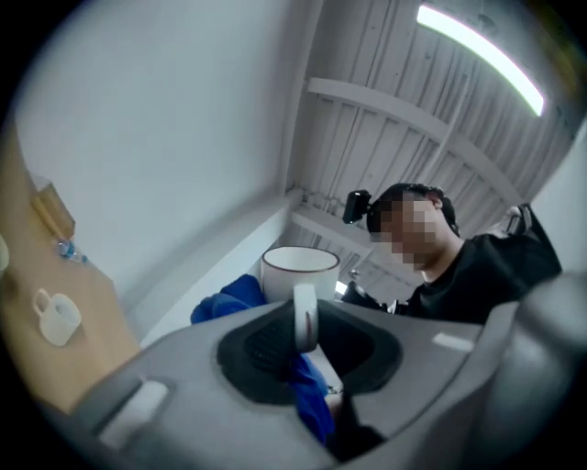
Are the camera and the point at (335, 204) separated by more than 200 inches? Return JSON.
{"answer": false}
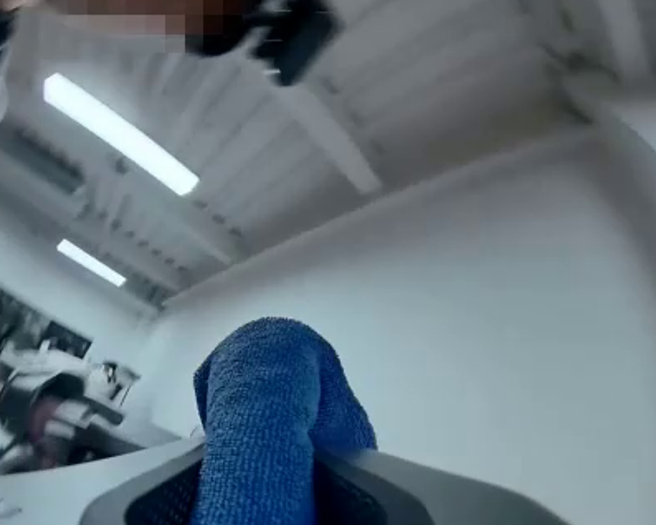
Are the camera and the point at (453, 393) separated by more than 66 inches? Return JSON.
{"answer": false}
